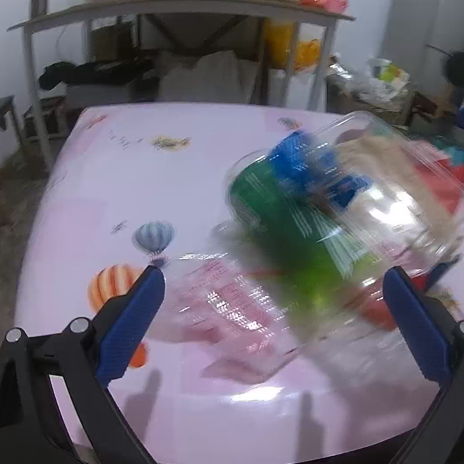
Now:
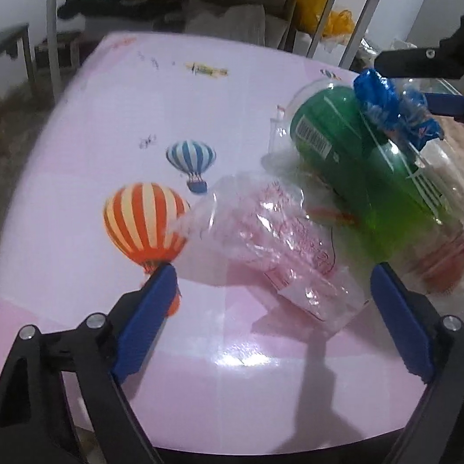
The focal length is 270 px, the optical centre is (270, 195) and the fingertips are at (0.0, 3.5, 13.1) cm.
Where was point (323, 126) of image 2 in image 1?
[251, 200]
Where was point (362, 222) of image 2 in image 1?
[292, 278]
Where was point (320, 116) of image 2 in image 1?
[248, 192]
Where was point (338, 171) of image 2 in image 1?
[267, 239]
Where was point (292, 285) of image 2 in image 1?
[228, 340]
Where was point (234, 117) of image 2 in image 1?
[191, 190]
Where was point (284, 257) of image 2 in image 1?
[220, 319]
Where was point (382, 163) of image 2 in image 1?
[294, 230]
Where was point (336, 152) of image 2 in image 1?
[264, 222]
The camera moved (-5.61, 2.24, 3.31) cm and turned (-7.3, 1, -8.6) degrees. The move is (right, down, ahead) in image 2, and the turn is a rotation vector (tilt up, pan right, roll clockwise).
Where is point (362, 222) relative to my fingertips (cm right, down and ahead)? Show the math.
In image 1: (292, 278)
Lens distortion: small
With the camera's turn undone = (292, 278) rotated by (7.3, -1, 8.6) degrees = (277, 244)
Shift in x = 277 − 362 = -85 px
Pixels from centre = 277 − 270 = 7 px
Depth = (focal length × move right − pixels from centre × move ahead) / shift = (270 × (-5.61) − 7 × 3.31) / (-85) = (-1514.7 − 23.17) / (-85) = -1537.87 / (-85) = 18.1 cm
Right of the camera ≈ 6.5 cm
Down from the camera ≈ 1.9 cm
From the fingertips = (right, down, depth) − fingertips = (6.5, 1.9, 18.1) − (0.0, 3.5, 13.1) = (6.5, -1.6, 5.0) cm
If I closed now, would that point be between the fingertips? no
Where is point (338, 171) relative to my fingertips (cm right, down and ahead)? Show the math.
In image 1: (267, 239)
Lens distortion: small
With the camera's turn undone = (267, 239) rotated by (7.3, -1, 8.6) degrees = (258, 203)
Shift in x = 258 − 338 = -80 px
Pixels from centre = 258 − 270 = -12 px
Depth = (focal length × move right − pixels from centre × move ahead) / shift = (270 × (-5.61) − (-12) × 3.31) / (-80) = (-1514.7 − (-39.72)) / (-80) = -1474.98 / (-80) = 18.4 cm
Right of the camera = (x − centre x) × depth / focal length = (338 − 270) × 18.4 / 270 = 4.6 cm
Down from the camera = (y − centre y) × depth / focal length = (171 − 195) × 18.4 / 270 = -1.6 cm
From the fingertips = (right, down, depth) − fingertips = (4.6, -1.6, 18.4) − (0.0, 3.5, 13.1) = (4.6, -5.1, 5.3) cm
If I closed now, would that point be between the fingertips? no
